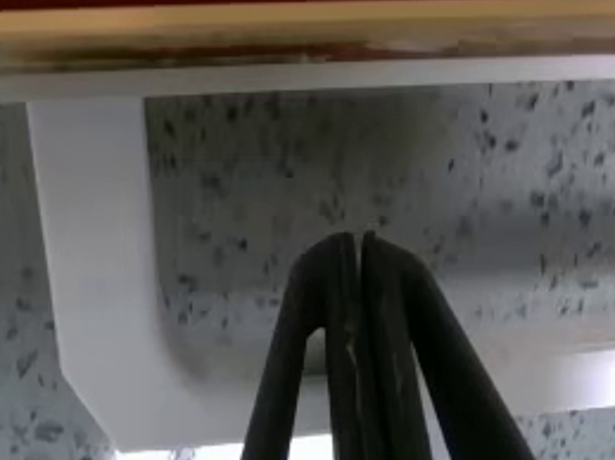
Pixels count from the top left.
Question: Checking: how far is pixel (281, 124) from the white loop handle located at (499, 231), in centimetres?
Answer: 5.0

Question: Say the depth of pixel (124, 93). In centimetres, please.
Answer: 9.8

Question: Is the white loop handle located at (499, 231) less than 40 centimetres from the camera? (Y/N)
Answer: Y

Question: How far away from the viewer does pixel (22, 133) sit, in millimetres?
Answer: 140

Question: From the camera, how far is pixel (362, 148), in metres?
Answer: 0.151

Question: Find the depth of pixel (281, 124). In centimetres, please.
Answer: 14.7

